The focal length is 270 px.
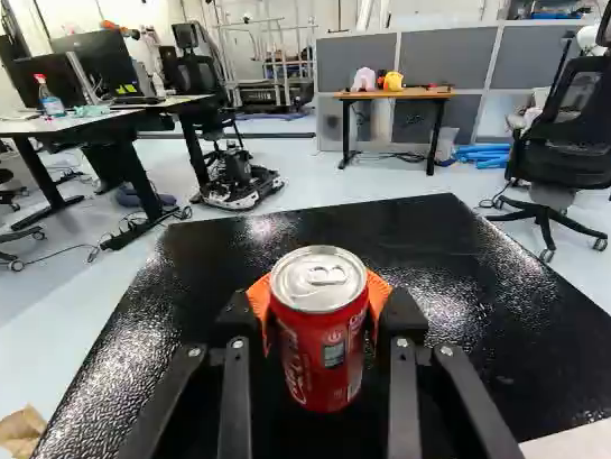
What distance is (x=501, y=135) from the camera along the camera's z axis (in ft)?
8.788

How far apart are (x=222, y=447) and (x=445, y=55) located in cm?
316.6

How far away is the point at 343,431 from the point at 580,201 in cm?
276.0

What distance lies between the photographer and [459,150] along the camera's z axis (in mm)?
2737

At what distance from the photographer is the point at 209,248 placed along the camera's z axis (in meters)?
0.363

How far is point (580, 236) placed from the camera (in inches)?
62.45

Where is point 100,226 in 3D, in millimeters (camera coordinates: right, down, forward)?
(-1599, -23, 2166)

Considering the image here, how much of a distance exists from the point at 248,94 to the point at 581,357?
5959 mm

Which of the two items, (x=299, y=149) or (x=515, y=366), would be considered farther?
(x=299, y=149)

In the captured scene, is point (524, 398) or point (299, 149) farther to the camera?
point (299, 149)

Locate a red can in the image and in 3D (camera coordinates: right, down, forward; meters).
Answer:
(324,347), at (0.011, 0.065, 0.147)

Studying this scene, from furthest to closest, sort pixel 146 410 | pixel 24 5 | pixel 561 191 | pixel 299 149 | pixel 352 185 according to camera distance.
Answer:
pixel 24 5, pixel 299 149, pixel 352 185, pixel 561 191, pixel 146 410

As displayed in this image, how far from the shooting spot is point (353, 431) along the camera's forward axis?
173 mm

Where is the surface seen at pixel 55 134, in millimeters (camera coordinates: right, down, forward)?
(-1219, -465, 1353)

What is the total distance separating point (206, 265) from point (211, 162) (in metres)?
2.836

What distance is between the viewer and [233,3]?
6319 mm

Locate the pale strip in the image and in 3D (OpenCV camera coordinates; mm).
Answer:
(589, 447), at (175, 134, 146)

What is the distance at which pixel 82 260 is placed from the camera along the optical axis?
1779 mm

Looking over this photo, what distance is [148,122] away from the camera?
1713 mm
